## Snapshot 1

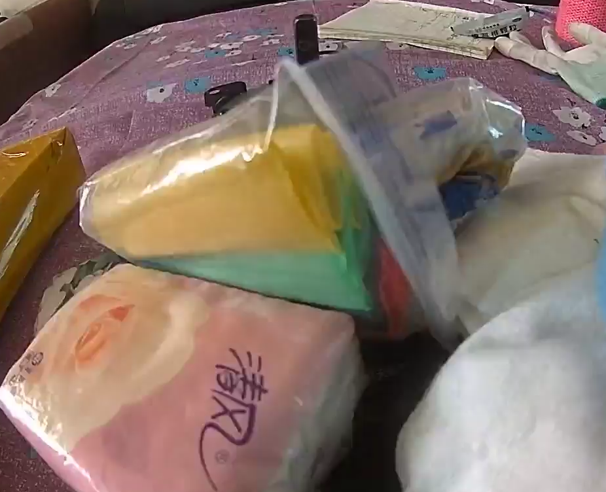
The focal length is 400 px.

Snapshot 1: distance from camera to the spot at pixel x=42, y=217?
around 0.180 meters

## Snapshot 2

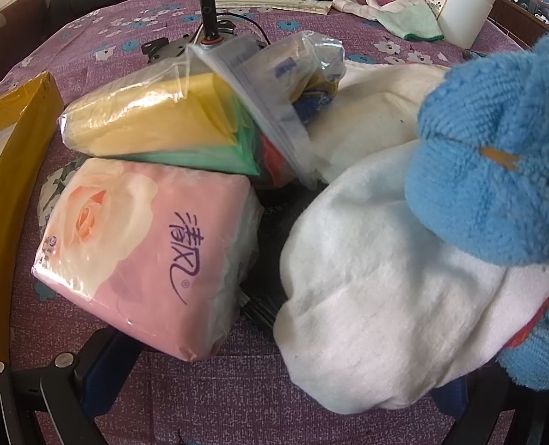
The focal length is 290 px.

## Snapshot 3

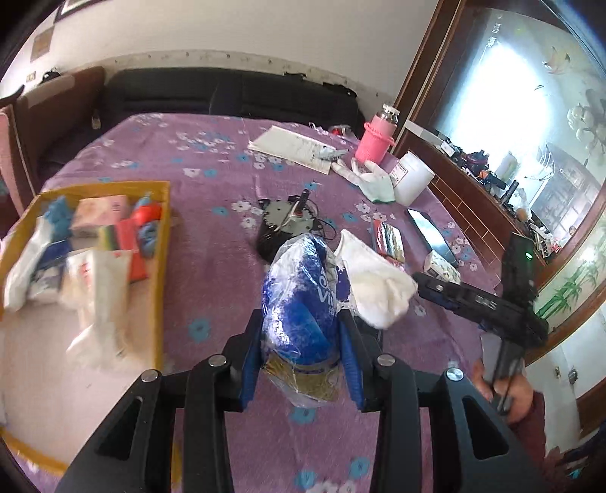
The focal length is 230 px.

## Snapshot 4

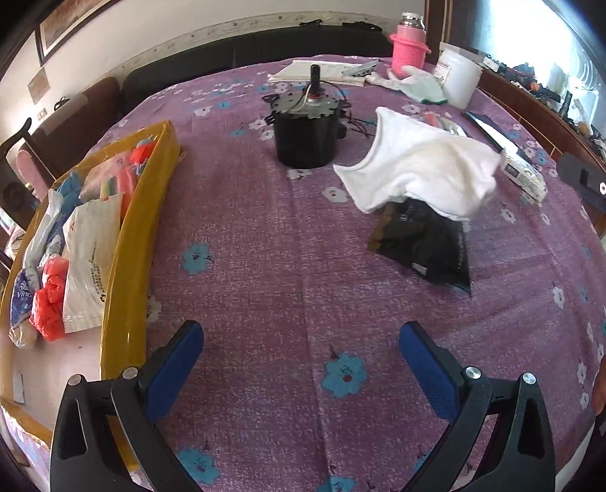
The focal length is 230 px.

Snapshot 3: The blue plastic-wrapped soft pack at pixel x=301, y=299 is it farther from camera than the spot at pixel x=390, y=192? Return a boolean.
false

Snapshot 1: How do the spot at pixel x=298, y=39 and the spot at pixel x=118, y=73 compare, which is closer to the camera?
the spot at pixel x=298, y=39

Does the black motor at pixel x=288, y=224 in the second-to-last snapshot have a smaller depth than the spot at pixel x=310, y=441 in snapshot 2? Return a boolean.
false

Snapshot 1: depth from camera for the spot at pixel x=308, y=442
around 0.064 meters

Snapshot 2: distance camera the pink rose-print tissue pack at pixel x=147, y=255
around 0.068 meters

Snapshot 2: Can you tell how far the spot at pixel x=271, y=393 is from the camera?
around 0.094 meters

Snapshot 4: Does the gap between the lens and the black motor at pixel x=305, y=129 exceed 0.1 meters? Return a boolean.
true

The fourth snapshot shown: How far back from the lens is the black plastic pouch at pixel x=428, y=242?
around 0.115 meters

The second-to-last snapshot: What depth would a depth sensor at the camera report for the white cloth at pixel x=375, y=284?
around 0.211 meters

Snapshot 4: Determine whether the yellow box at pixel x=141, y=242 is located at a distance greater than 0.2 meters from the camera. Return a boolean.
false

